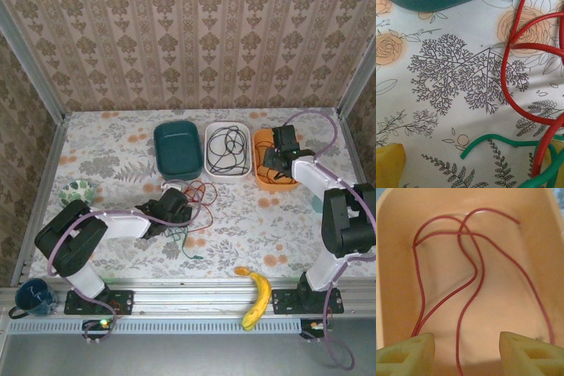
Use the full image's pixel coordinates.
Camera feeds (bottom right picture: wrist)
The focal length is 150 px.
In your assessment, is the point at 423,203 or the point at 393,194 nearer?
the point at 393,194

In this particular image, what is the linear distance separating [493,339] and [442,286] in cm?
8.3

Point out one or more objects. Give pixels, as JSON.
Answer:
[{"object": "thin red cable", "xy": [458, 327]}]

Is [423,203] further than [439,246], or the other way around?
[439,246]

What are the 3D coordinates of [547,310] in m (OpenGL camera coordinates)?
(0.084, -0.031, -0.167)

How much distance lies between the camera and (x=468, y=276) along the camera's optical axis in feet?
0.597

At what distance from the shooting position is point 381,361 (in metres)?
0.062

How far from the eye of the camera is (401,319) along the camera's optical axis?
0.137 metres

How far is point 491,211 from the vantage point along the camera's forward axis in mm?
194

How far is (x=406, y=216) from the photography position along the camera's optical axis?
165mm

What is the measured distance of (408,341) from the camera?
78 mm

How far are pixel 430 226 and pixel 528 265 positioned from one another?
0.129 metres

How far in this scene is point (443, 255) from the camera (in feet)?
0.615

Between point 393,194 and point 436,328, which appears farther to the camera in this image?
point 436,328

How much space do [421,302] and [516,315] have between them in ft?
0.358

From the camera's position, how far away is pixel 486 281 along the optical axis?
0.180 metres

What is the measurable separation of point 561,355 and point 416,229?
187mm

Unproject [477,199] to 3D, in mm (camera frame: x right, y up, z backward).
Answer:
(9, 98, -181)
